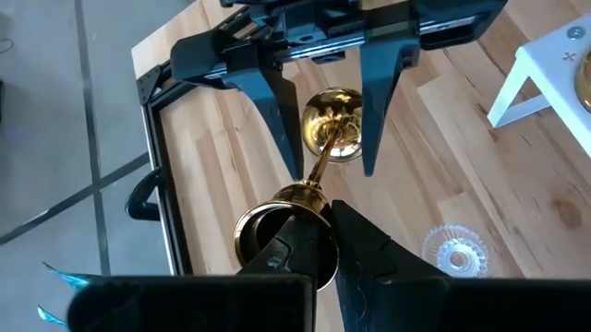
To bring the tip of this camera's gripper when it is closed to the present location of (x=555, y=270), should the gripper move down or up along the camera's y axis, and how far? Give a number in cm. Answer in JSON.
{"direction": "down", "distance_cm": 8.3}

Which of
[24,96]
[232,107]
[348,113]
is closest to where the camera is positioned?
[348,113]

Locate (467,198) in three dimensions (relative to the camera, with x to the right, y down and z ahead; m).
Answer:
(0.195, 0.035, 0.340)

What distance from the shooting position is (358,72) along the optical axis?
1.409ft

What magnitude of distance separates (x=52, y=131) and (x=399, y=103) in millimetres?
2753

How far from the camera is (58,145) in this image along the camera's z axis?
2194mm

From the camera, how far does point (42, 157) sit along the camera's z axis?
2.236m

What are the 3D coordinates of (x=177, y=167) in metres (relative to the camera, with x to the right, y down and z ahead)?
(-0.212, -0.002, 0.528)

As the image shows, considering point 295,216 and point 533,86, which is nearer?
point 295,216

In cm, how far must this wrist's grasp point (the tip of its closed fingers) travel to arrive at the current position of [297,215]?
2.0

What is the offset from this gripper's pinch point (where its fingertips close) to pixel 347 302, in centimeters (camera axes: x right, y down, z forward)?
(0.3, 1.6, -3.2)

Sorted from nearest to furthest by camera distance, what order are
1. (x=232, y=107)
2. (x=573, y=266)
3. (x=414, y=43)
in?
(x=414, y=43)
(x=573, y=266)
(x=232, y=107)

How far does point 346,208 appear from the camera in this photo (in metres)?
0.097

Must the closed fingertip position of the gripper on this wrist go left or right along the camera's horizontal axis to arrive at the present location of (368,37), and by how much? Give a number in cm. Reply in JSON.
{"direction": "right", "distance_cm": 2.8}

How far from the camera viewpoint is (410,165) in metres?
0.373

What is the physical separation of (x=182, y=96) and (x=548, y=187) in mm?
566

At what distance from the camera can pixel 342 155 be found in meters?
0.177

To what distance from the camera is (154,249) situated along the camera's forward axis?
64.45 inches

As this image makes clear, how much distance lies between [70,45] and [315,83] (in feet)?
9.327

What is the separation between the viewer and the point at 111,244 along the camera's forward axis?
1775 millimetres

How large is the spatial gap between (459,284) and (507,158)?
1.210ft

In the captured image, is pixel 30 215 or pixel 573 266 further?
pixel 30 215

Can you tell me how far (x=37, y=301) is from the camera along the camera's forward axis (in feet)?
6.268

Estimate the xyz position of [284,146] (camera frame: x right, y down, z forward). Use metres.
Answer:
(-0.008, -0.014, 0.191)

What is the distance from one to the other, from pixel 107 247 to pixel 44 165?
99.0cm

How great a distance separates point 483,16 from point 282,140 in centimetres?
12.6

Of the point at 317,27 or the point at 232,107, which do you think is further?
the point at 232,107
